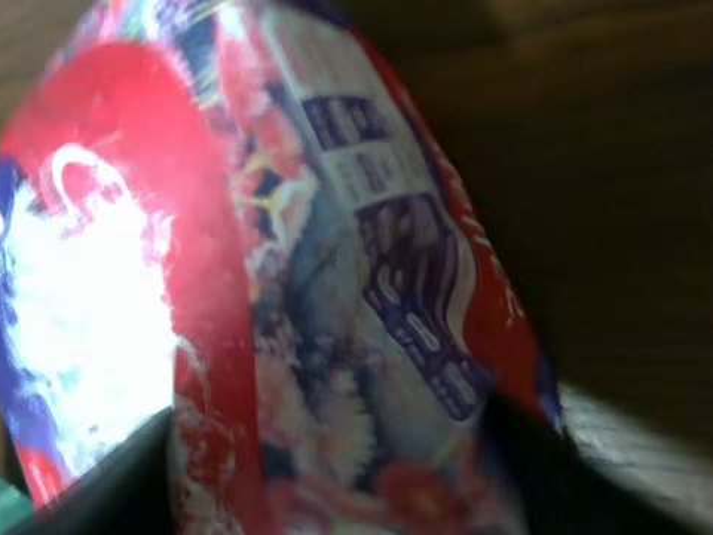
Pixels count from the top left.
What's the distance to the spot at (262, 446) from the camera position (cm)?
Looking through the camera, the spot at (262, 446) is about 6.7 cm away.
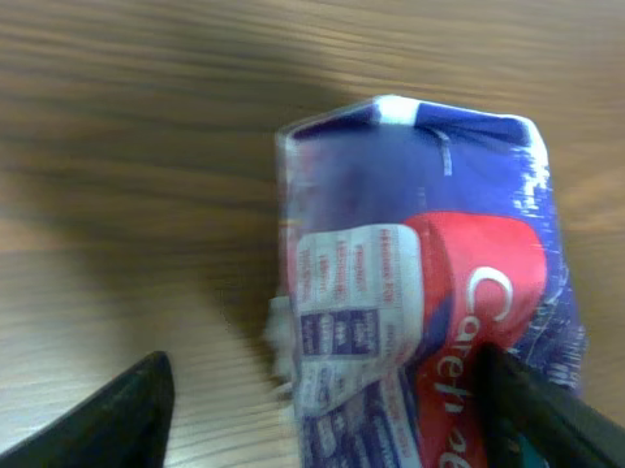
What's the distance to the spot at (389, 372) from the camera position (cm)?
Looking through the camera, the spot at (389, 372) is about 8.4 cm away.
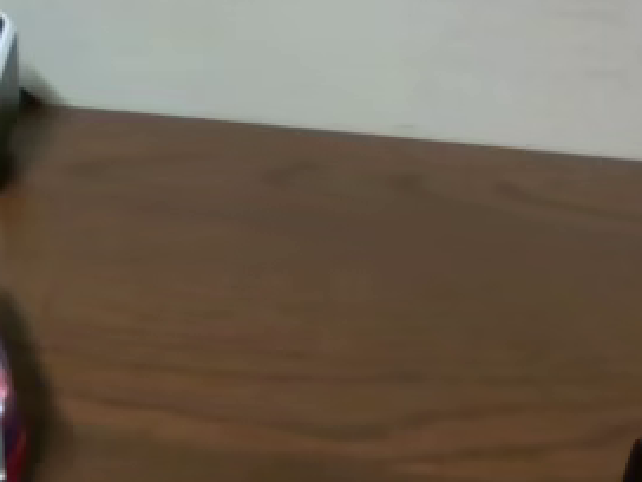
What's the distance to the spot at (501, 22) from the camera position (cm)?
Looking through the camera, the spot at (501, 22) is about 58.6 cm away.
